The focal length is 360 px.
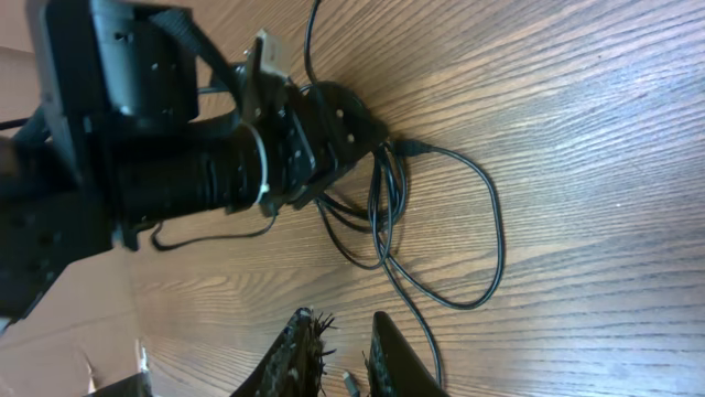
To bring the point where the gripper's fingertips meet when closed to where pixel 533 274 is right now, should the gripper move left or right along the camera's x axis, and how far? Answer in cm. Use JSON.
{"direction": "right", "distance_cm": 14.5}

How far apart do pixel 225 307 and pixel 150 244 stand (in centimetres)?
30.4

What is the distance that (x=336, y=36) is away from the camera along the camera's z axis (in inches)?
15.17

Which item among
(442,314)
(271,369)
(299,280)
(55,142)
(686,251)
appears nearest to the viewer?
(271,369)

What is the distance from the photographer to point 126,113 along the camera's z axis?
0.177 m

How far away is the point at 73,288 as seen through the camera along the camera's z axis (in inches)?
31.71

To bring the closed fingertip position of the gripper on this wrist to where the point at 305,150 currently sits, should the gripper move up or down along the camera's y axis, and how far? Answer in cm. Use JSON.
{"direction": "up", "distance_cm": 6.5}

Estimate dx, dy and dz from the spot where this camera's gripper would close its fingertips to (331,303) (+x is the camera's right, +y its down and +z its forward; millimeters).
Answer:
(-22, 94, 335)

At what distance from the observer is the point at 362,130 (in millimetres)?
283

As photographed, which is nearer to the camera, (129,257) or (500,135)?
(500,135)

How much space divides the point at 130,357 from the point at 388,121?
0.900 metres

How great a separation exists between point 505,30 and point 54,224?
0.313 m

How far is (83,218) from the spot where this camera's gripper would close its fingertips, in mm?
148

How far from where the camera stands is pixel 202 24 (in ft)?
1.834

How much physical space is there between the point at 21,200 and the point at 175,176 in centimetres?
6.8

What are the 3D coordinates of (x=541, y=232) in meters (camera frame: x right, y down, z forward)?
(0.147, 0.027, 0.273)

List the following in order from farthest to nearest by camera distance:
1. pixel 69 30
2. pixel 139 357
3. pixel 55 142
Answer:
pixel 139 357
pixel 55 142
pixel 69 30

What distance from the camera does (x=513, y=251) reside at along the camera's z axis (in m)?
0.288

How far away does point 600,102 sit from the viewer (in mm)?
241

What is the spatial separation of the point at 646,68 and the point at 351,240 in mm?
286

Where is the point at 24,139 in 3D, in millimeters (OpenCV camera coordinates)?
(-177, -31, 192)

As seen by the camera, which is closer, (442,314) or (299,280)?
(442,314)

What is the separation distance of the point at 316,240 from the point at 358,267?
2.68 inches

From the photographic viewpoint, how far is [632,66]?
0.229 meters

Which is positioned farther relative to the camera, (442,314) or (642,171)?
(442,314)

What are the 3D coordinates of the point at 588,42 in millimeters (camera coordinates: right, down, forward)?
(164, -105, 242)

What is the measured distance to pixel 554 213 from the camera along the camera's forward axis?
0.873 ft
